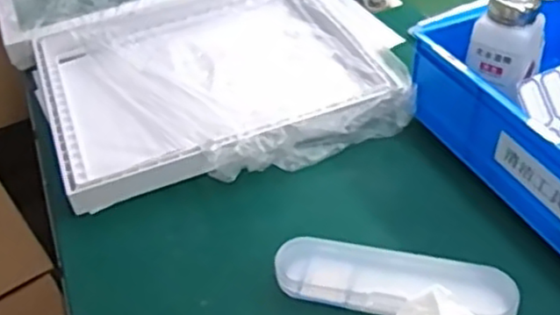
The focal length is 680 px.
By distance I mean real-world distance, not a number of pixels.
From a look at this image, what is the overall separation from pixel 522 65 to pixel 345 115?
159mm

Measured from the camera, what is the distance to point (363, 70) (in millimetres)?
672

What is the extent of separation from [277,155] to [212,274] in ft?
0.407

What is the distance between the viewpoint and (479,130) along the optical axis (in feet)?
1.819

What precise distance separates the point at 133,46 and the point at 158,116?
12.9 cm

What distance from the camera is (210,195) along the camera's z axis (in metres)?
0.614

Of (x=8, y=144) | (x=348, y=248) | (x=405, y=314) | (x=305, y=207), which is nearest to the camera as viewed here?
(x=405, y=314)

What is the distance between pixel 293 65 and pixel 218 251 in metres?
0.227

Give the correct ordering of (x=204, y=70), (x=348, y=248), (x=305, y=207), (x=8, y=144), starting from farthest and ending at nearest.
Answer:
(x=8, y=144)
(x=204, y=70)
(x=305, y=207)
(x=348, y=248)

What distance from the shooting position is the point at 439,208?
571 millimetres

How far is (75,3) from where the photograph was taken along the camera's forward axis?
0.861 meters

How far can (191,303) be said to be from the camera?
52.6 centimetres

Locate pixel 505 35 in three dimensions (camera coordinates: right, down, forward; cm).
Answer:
(18.6, -10.1, 55.7)

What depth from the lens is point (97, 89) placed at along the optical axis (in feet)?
2.364

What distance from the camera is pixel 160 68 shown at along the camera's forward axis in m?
0.729

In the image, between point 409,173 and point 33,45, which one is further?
point 33,45

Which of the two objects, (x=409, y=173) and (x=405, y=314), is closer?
(x=405, y=314)

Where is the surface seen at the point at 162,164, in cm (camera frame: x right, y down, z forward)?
(-10.5, 0.6, 60.8)

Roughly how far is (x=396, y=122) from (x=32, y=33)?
17.13 inches

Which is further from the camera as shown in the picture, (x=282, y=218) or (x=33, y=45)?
(x=33, y=45)

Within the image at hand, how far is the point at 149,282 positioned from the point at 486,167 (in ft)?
0.960

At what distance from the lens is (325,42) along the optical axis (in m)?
0.730

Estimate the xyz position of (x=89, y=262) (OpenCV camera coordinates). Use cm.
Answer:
(-16.0, 8.8, 57.0)
